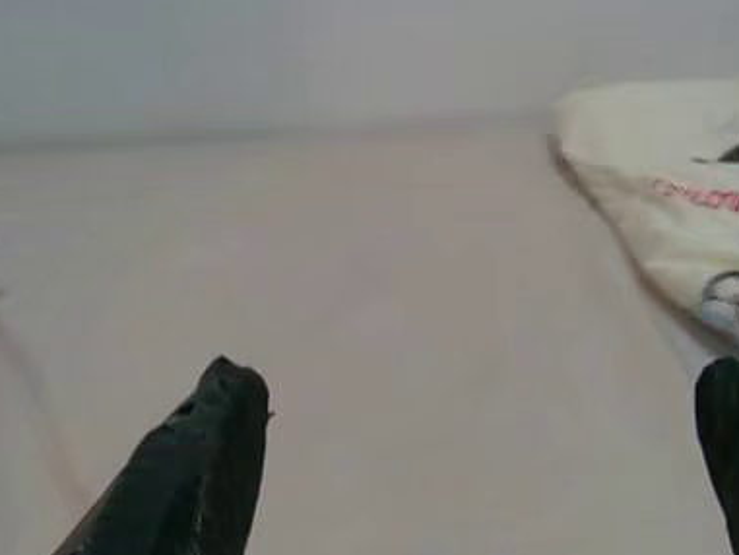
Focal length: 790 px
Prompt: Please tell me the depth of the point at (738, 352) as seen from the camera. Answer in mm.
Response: 646mm

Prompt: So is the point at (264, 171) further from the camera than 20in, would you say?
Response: Yes

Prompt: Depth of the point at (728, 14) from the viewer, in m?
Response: 0.957m

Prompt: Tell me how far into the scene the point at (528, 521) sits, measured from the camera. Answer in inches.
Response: 20.4in

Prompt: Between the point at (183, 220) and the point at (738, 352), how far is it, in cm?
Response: 54.7cm

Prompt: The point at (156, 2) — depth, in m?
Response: 0.894m

